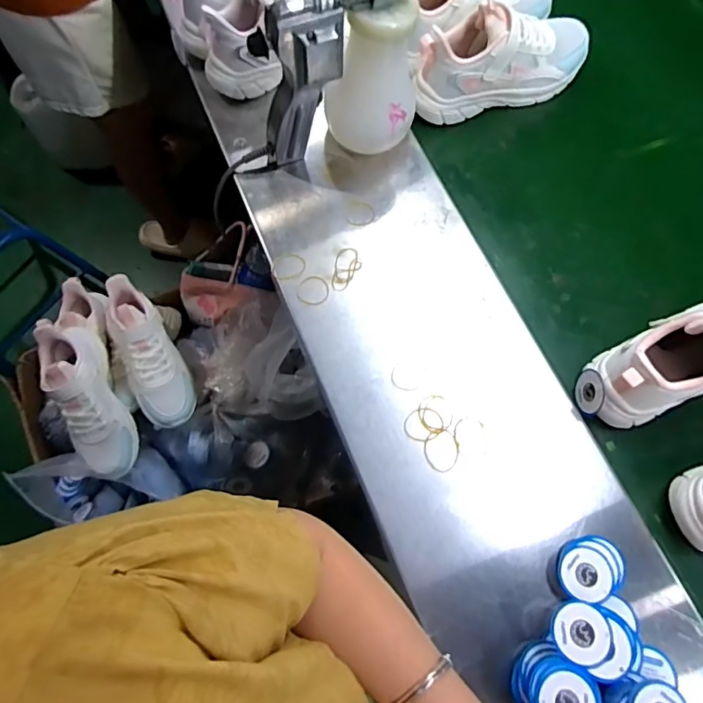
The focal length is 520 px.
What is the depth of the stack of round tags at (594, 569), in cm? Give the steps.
Opposite edges: (555, 570), (624, 570)
Real span parallel to the image plane ≈ 6.3 cm
Apparent span = 624 - 555 = 69 px
Distance = focal length · real span / apparent span = 520 · 6.3 / 69 = 47.5 cm
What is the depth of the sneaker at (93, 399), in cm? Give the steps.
Opposite edges: (47, 320), (112, 478)
Real span parallel to the image plane ≈ 27.2 cm
Apparent span = √((112 - 47)² + (478 - 320)²) = 171 px
Distance = focal length · real span / apparent span = 520 · 27.2 / 171 = 82.7 cm
